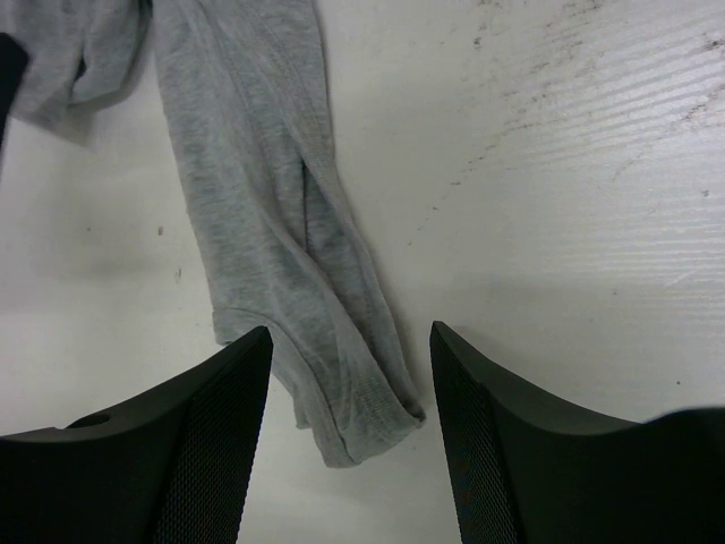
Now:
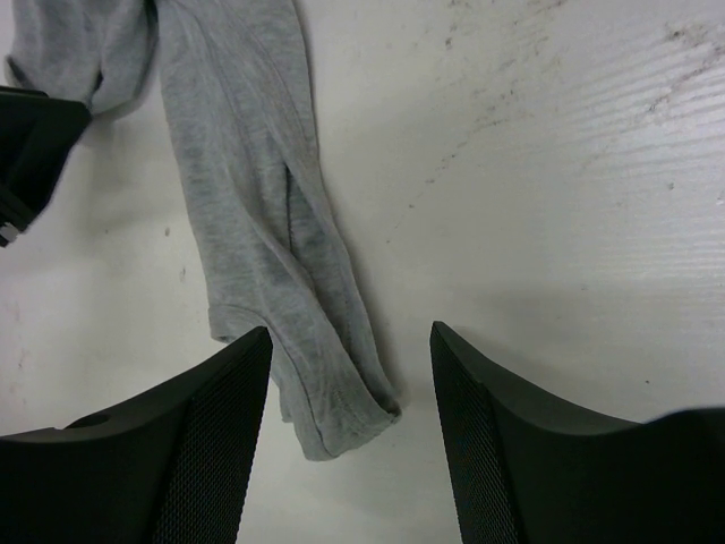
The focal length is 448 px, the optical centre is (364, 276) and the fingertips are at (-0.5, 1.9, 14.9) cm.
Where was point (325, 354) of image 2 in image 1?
[348, 360]
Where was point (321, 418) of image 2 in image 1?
[344, 425]
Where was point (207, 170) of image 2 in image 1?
[211, 167]
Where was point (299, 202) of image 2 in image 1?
[316, 202]
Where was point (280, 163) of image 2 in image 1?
[297, 162]
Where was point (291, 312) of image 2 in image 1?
[308, 316]
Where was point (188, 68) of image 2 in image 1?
[190, 58]
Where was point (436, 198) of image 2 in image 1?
[462, 201]
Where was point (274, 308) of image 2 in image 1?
[290, 313]
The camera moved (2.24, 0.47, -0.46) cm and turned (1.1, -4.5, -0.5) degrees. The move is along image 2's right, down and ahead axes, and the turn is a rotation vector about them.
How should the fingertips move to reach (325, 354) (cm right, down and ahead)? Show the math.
Same point in image 1: (348, 360)
Lens distortion: small
Without the rotation = (348, 360) rotated by (-1.1, 4.5, 0.5) degrees = (382, 369)
Parallax in x = 382 - 325 = 57 px
Pixels from centre = 382 - 364 = 18 px
Depth = (focal length * move right - pixels from centre * move ahead) / parallax = (448 * 2.24 - 18 * (-0.46)) / 57 = (1003.52 - (-8.28)) / 57 = 1011.8 / 57 = 17.8 cm
Right of the camera = (x - centre x) * depth / focal length = (325 - 364) * 17.8 / 448 = -1.5 cm
Down from the camera = (y - centre y) * depth / focal length = (354 - 276) * 17.8 / 448 = 3.1 cm
From the fingertips = (right, down, depth) - fingertips = (-1.5, 3.1, 17.8) - (-0.5, 1.9, 14.9) = (-1.0, 1.2, 2.9) cm
Between the fingers? no
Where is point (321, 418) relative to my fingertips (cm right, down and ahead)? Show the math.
Same point in image 1: (344, 425)
Lens distortion: small
Without the rotation = (344, 425) rotated by (-1.1, 4.5, 0.5) degrees = (378, 435)
Parallax in x = 378 - 321 = 57 px
Pixels from centre = 378 - 364 = 14 px
Depth = (focal length * move right - pixels from centre * move ahead) / parallax = (448 * 2.24 - 14 * (-0.46)) / 57 = (1003.52 - (-6.44)) / 57 = 1009.96 / 57 = 17.7 cm
Right of the camera = (x - centre x) * depth / focal length = (321 - 364) * 17.7 / 448 = -1.7 cm
Down from the camera = (y - centre y) * depth / focal length = (418 - 276) * 17.7 / 448 = 5.6 cm
From the fingertips = (right, down, depth) - fingertips = (-1.7, 5.6, 17.7) - (-0.5, 1.9, 14.9) = (-1.2, 3.7, 2.8) cm
Between the fingers? no
